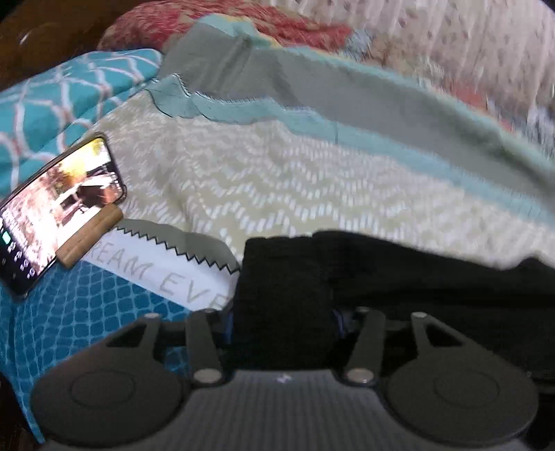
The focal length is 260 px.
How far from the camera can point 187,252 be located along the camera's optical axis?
0.195m

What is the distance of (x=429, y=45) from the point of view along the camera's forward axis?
0.848m

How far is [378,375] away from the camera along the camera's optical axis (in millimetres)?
59

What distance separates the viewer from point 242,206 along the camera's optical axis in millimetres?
250

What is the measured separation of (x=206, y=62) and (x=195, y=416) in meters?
0.642

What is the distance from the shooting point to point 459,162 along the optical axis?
0.449 m

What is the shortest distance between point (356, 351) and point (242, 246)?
0.513 ft

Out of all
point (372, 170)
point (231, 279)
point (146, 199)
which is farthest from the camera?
point (372, 170)

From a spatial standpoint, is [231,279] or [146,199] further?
[146,199]

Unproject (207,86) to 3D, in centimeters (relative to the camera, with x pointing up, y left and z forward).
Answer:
(32.8, 16.6, 47.3)

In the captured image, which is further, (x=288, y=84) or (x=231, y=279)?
(x=288, y=84)

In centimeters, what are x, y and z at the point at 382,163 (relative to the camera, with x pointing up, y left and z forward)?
(11.6, -15.4, 36.8)

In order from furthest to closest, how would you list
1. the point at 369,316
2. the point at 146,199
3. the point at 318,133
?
the point at 318,133, the point at 146,199, the point at 369,316

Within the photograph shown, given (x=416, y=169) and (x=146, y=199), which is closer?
(x=146, y=199)

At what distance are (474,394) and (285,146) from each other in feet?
1.149

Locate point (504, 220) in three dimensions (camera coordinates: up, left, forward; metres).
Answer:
(0.031, -0.392, 0.330)

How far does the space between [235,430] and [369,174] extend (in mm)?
341

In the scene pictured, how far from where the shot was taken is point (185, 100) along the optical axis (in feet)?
1.437

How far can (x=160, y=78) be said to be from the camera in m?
0.439

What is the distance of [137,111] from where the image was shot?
0.363 metres

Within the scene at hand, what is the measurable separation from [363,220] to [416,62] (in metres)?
0.918

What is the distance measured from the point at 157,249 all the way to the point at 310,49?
65.9 cm

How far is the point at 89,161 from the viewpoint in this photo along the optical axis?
0.186 metres
